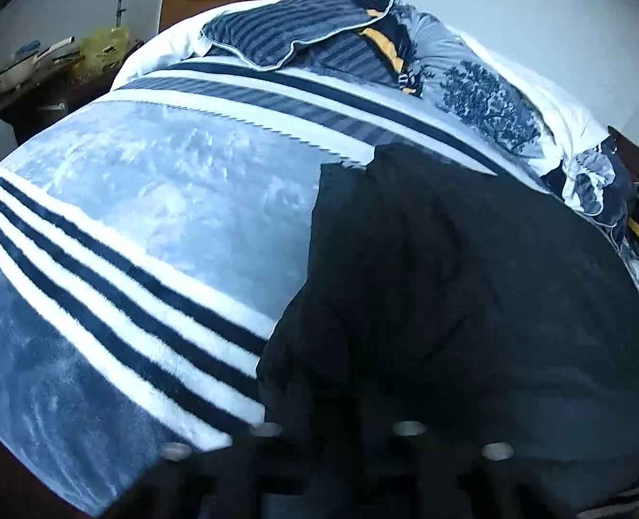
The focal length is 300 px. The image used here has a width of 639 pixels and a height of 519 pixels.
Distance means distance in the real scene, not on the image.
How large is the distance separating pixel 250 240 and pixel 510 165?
2.246 feet

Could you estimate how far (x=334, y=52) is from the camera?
0.67m

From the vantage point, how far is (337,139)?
1.247ft

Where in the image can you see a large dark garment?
[467,304]

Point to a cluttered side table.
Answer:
(21, 74)

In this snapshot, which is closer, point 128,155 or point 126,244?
point 126,244

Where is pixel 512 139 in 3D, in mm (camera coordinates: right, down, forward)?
(542, -368, 665)

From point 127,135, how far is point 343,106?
1.223 feet

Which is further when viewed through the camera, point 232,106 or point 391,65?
point 391,65

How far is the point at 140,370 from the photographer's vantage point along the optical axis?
0.14 m

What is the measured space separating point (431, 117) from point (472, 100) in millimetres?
198

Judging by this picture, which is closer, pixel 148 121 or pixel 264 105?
pixel 148 121

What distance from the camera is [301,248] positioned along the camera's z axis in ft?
0.73

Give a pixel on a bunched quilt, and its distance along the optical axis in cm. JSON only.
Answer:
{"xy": [486, 94], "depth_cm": 64.3}

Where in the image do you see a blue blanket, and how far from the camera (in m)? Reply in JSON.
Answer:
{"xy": [141, 199], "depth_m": 0.220}

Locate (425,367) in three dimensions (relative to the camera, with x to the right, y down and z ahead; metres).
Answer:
(0.055, 0.055, 0.137)

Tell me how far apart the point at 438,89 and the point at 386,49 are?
0.19 m

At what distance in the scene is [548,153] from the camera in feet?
2.05

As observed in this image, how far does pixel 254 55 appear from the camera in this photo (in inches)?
23.25

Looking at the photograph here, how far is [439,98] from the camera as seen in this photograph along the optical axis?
2.374 ft

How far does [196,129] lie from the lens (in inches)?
12.66
